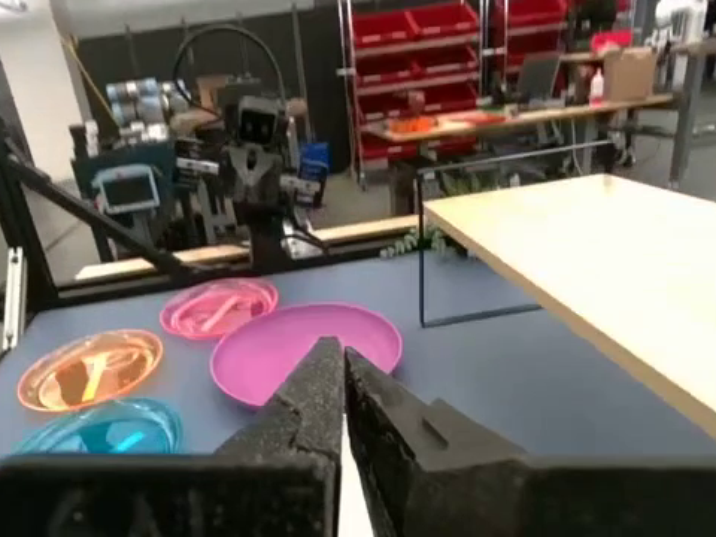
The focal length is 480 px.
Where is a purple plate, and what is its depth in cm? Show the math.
Pixel: (257, 355)
Edges: (211, 372), (392, 325)
Apparent size = √((392 - 211)² + (372 - 325)²) = 187 px
Physical size ≈ 19.6 cm
Distance = focal length × physical size / apparent size = 480 × 19.6 / 187 = 50.3 cm
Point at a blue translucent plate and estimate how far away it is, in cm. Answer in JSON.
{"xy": [127, 425], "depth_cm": 44.9}
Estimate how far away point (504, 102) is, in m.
3.50
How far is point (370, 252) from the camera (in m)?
0.76
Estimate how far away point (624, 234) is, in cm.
34.8
